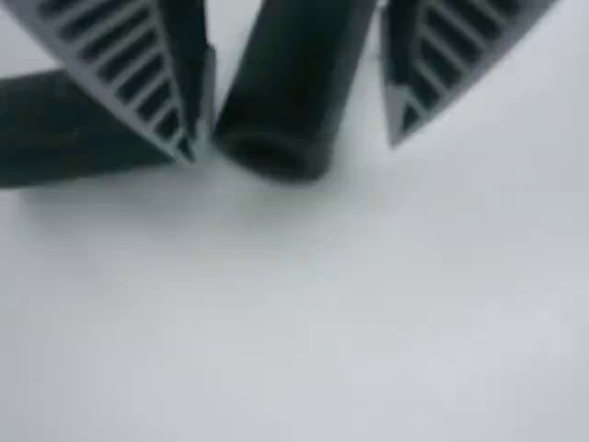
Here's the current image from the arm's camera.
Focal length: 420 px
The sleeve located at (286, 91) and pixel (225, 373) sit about 11.2 centimetres from each other.
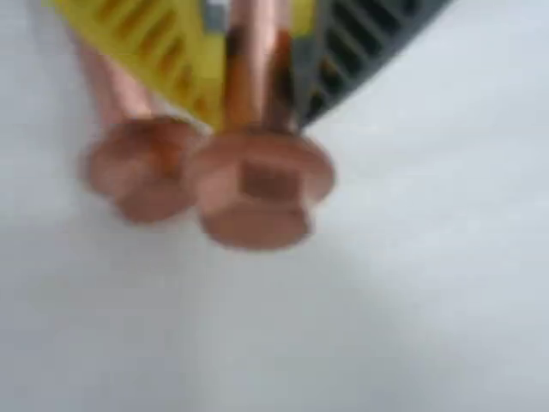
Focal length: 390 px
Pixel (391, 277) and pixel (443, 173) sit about 4.2 centimetres from each other.
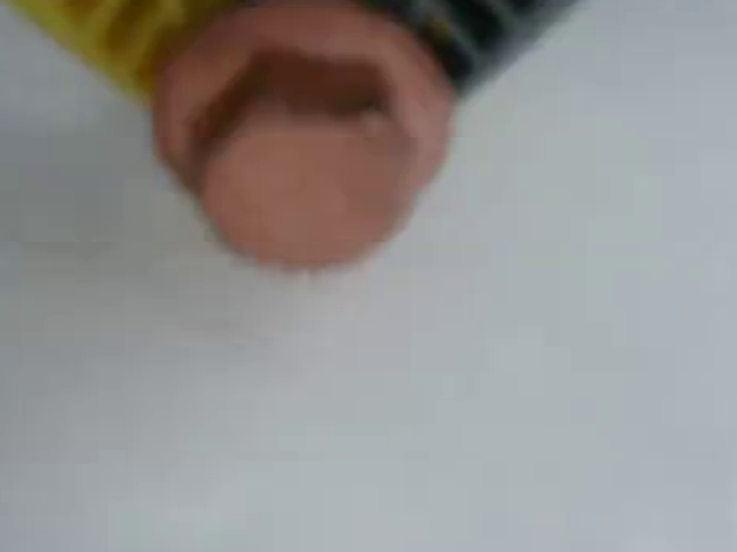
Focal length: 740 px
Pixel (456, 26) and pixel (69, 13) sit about 4.3 centimetres from each other.
